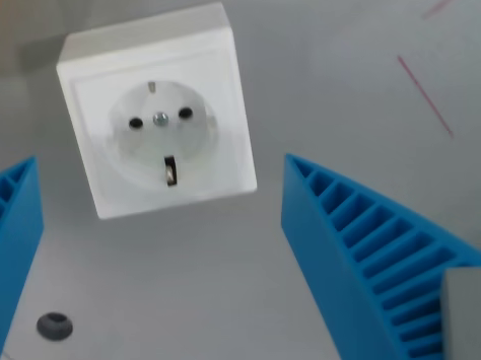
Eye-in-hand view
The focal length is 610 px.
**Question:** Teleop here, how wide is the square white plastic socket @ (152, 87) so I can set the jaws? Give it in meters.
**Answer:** approximately 0.060 m

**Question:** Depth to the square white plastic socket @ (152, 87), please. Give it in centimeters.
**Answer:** approximately 21.8 cm

